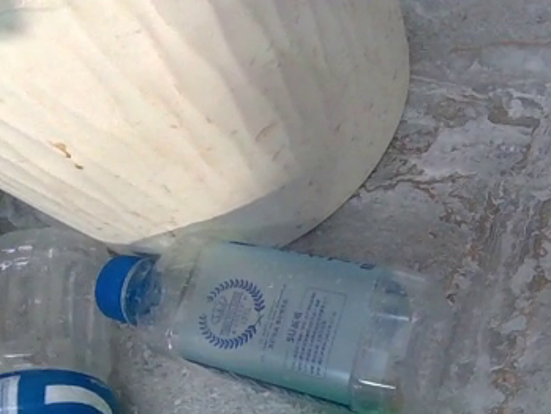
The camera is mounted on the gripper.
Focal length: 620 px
I'd like to know which is nearer the camera: pixel <0, 214> or pixel <330, 101>.
Answer: Pixel <330, 101>.
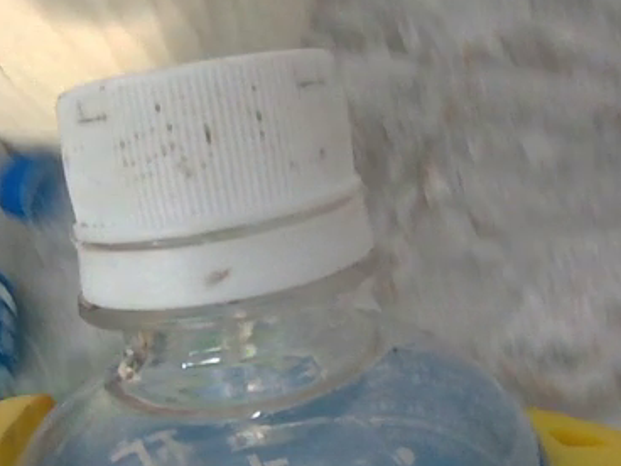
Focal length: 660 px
I'd like to know which is nearer the camera: pixel <248, 183> or pixel <70, 262>.
Answer: Pixel <248, 183>.
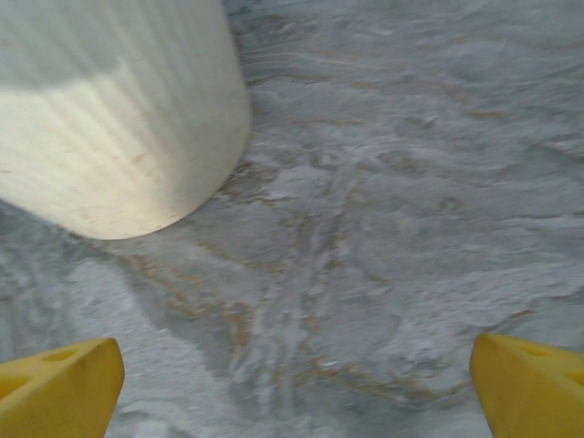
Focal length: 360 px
I'd like to know which is nearer the camera: pixel <310, 112> or pixel <509, 129>.
Answer: Pixel <509, 129>.
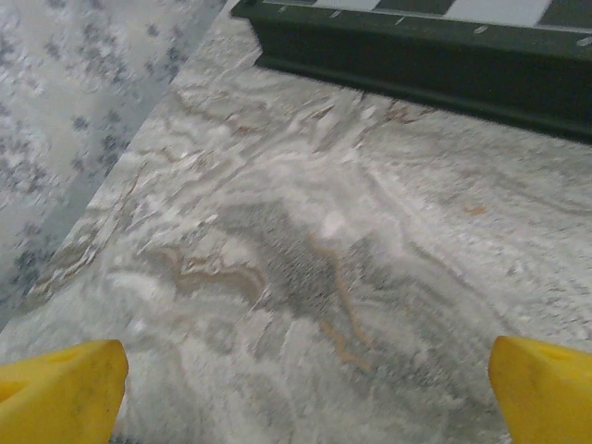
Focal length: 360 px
I'd like to know which is nearer the camera: pixel <226, 233> or pixel <536, 273>.
Answer: Pixel <536, 273>.
